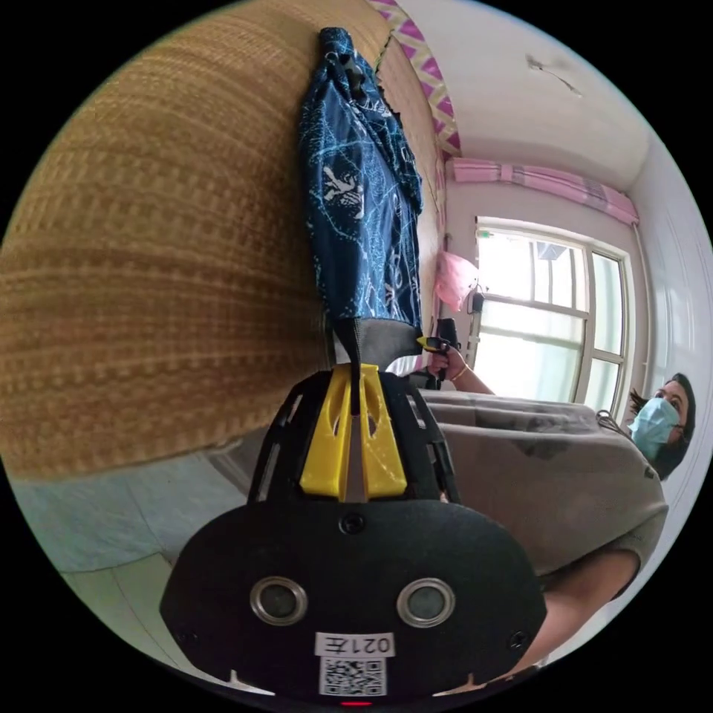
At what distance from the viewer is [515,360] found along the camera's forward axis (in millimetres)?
1497

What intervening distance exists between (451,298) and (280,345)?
3.867 ft

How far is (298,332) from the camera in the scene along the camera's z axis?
0.589 feet

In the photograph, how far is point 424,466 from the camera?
6.7 cm

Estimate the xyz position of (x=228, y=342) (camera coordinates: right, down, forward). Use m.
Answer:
(-0.085, -0.013, 0.121)

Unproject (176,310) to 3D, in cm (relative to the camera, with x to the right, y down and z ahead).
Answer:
(-10.1, -2.9, 8.8)

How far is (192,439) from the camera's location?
99 mm

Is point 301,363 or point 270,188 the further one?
point 301,363

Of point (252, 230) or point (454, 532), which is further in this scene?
point (252, 230)

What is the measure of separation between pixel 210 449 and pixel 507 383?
202.3cm

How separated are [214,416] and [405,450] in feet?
0.386

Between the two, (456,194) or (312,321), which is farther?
(456,194)

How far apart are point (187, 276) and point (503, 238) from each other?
2126mm

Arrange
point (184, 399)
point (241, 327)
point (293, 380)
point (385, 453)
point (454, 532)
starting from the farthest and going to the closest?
1. point (293, 380)
2. point (241, 327)
3. point (184, 399)
4. point (385, 453)
5. point (454, 532)

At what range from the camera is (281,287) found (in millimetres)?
156

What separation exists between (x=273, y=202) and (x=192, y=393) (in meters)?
0.150

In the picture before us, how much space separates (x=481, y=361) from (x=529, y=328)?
52.3cm

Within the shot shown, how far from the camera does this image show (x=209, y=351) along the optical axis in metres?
0.110

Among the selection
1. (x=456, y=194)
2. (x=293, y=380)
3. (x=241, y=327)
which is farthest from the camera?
(x=456, y=194)

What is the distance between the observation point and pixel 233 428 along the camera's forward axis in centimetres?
12.7

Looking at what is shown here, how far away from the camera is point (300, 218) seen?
0.156 meters

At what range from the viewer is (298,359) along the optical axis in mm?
184

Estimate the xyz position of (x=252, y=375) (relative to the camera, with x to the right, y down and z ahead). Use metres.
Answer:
(-0.077, 0.009, 0.141)
